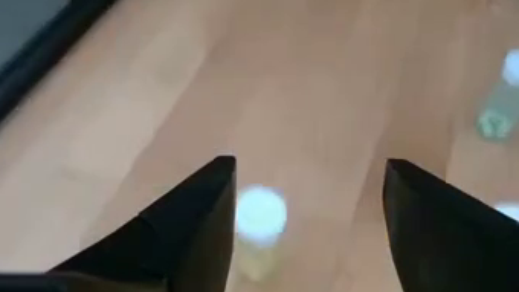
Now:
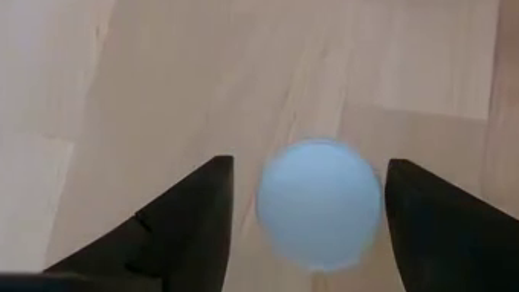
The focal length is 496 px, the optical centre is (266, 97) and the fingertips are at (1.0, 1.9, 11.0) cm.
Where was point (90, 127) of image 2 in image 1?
[131, 179]
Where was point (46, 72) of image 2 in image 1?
[113, 144]
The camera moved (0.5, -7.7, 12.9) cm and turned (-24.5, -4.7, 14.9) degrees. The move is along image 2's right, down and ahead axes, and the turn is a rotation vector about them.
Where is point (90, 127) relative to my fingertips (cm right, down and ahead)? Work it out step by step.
In image 1: (131, 179)
Lens distortion: small
Corrected for the turn = (131, 179) rotated by (24.5, 4.7, -14.9) degrees = (171, -7)
Parallax in y = -7 − 127 = -134 px
Pixels from centre = -7 − 97 = -104 px
Depth = (focal length × move down − pixels from centre × move ahead) ÷ parallax = (496 × (-7.7) − (-104) × 12.9) ÷ (-134) = (-3819.2 − (-1341.6)) ÷ (-134) = -2477.6 ÷ (-134) = 18.5 cm
Right of the camera = (x − centre x) × depth ÷ focal length = (90 − 266) × 18.5 ÷ 496 = -6.6 cm
Down from the camera = (y − centre y) × depth ÷ focal length = (127 − 97) × 18.5 ÷ 496 = 1.1 cm
Offset = (right, down, depth) − fingertips = (-6.6, 1.1, 18.5) − (1.0, 1.9, 11.0) = (-7.6, -0.8, 7.5) cm
Between the fingers? no
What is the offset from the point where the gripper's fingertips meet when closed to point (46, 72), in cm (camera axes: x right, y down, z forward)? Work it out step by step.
In image 1: (113, 144)
Lens distortion: small
Corrected for the turn = (113, 144) rotated by (24.5, 4.7, -14.9) degrees = (141, -36)
Parallax in y = -36 − 72 = -108 px
Pixels from centre = -36 − 97 = -133 px
Depth = (focal length × move down − pixels from centre × move ahead) ÷ parallax = (496 × (-7.7) − (-133) × 12.9) ÷ (-108) = (-3819.2 − (-1715.7)) ÷ (-108) = -2103.5 ÷ (-108) = 19.5 cm
Right of the camera = (x − centre x) × depth ÷ focal length = (46 − 266) × 19.5 ÷ 496 = -8.6 cm
Down from the camera = (y − centre y) × depth ÷ focal length = (72 − 97) × 19.5 ÷ 496 = -1.0 cm
Offset = (right, down, depth) − fingertips = (-8.6, -1.0, 19.5) − (1.0, 1.9, 11.0) = (-9.6, -2.9, 8.5) cm
Between the fingers? no
